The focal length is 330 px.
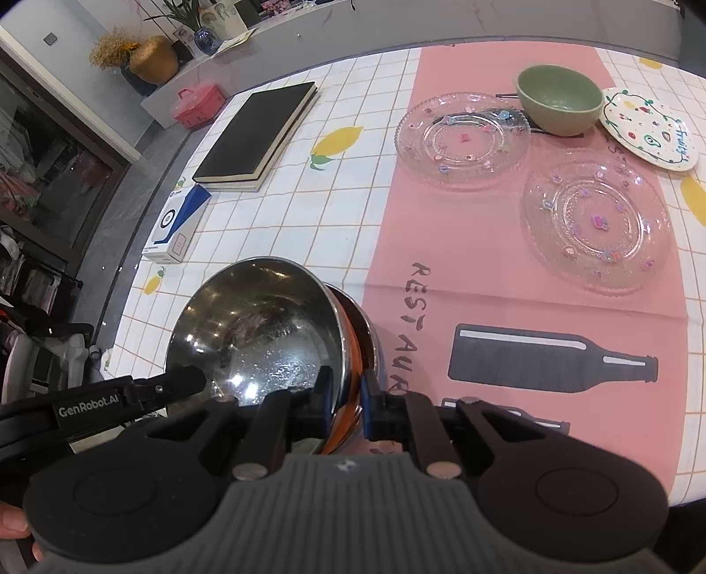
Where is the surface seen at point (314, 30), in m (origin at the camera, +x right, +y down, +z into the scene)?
(-0.155, -1.231, 1.152)

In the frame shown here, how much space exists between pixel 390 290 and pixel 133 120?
2561 mm

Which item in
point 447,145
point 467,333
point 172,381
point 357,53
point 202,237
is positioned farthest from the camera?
point 357,53

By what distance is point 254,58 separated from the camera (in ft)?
4.387

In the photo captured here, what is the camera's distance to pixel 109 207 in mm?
1805

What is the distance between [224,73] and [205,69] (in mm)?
128

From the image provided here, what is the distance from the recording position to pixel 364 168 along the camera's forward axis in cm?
35.2

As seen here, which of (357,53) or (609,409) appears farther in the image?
(357,53)

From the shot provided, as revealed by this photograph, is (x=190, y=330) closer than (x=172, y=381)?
No

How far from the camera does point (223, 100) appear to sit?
1.598 metres

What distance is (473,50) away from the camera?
376 mm

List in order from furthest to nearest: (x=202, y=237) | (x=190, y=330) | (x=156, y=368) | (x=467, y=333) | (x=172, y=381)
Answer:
(x=202, y=237) > (x=156, y=368) > (x=467, y=333) > (x=190, y=330) > (x=172, y=381)

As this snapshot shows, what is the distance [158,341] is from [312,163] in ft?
0.999

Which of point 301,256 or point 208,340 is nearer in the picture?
point 208,340

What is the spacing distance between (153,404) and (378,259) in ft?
0.724

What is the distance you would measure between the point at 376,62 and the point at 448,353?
0.481 meters

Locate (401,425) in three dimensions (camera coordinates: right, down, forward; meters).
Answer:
(0.015, 0.037, 0.089)

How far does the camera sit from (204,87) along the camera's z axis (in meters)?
1.498

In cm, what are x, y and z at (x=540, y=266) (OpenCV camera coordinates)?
(15.6, -2.6, 23.6)

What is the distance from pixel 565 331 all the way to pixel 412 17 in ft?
4.803

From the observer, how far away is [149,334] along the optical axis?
1.301ft

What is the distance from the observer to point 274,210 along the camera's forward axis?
381 mm

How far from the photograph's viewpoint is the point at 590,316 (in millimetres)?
204
